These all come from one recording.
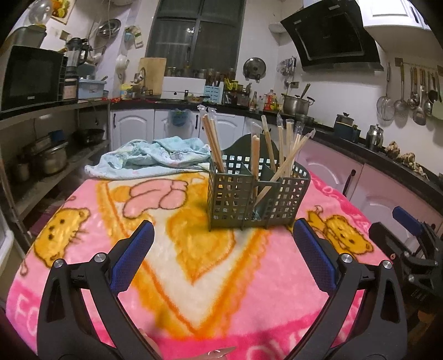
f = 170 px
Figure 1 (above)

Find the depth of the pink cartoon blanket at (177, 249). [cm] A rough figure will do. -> 23 cm
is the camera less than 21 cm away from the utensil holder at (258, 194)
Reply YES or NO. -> NO
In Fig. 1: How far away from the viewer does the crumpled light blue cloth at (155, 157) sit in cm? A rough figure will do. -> 48 cm
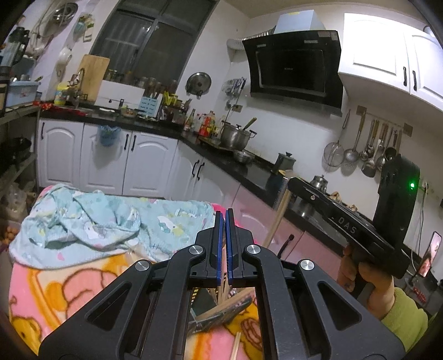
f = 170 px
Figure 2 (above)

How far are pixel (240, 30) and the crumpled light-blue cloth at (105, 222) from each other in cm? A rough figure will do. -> 254 cm
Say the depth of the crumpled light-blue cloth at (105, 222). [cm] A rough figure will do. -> 36 cm
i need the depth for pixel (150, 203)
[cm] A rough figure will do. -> 60 cm
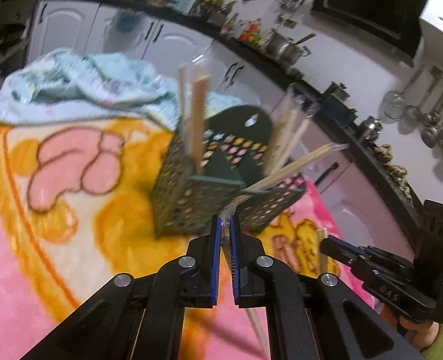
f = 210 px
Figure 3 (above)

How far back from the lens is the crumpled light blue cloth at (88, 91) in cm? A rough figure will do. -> 30 cm
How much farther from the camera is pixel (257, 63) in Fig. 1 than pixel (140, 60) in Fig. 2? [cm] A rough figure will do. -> 32 cm
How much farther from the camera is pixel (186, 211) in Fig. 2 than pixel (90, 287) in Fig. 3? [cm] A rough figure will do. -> 49 cm
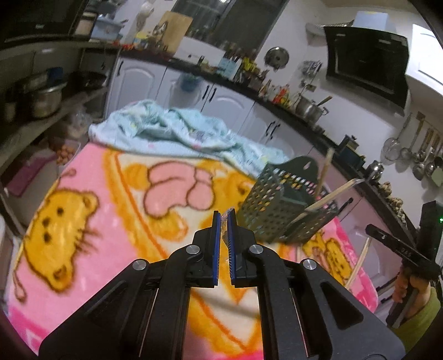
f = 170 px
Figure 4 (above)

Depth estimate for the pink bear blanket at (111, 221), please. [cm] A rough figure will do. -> 19 cm
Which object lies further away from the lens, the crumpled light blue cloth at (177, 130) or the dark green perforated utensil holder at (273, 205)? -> the crumpled light blue cloth
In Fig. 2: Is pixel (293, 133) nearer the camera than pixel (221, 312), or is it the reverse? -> pixel (221, 312)
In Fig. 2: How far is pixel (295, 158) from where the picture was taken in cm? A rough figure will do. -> 117 cm
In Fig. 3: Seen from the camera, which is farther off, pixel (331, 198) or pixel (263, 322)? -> pixel (331, 198)
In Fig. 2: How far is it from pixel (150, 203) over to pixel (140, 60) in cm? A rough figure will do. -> 170 cm
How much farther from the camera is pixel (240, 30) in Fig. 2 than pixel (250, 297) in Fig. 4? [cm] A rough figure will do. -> 148 cm
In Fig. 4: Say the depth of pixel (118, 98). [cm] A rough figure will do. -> 110 cm
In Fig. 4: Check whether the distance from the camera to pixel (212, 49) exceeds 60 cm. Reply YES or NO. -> YES
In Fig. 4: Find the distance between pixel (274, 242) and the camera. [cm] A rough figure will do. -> 30 cm
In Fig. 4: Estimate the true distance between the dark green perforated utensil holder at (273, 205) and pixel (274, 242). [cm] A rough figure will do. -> 11 cm
